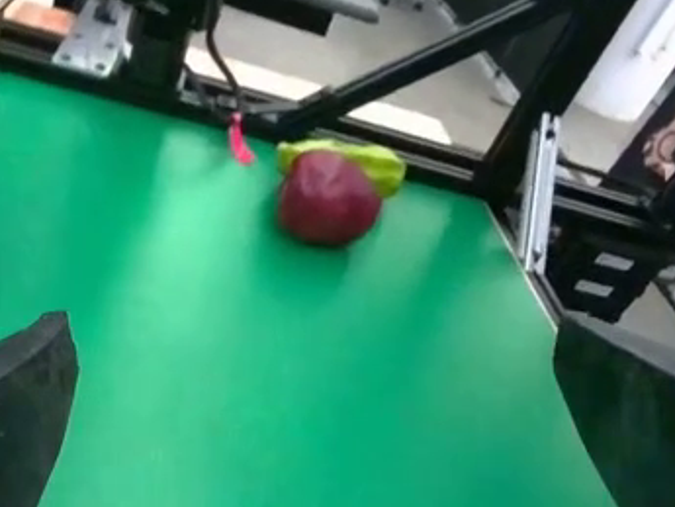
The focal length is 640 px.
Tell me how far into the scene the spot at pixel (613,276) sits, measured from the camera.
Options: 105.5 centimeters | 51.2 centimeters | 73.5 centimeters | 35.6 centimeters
73.5 centimeters
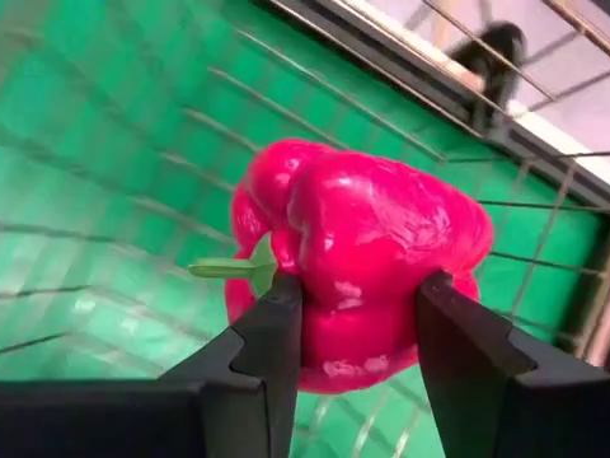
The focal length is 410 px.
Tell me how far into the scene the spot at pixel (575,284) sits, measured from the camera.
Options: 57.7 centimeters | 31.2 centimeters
31.2 centimeters
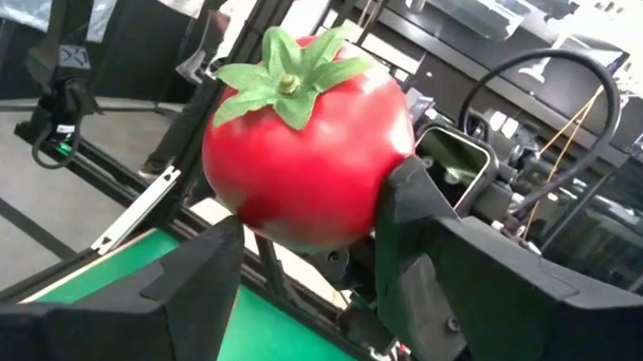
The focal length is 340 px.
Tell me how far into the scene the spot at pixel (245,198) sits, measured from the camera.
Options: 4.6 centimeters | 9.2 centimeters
9.2 centimeters
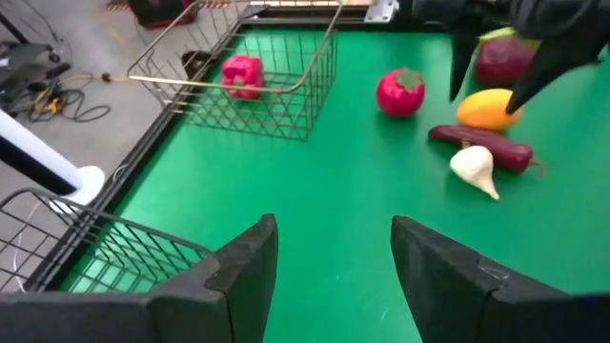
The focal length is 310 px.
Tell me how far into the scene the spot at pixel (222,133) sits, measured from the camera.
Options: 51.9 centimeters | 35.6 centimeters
51.9 centimeters
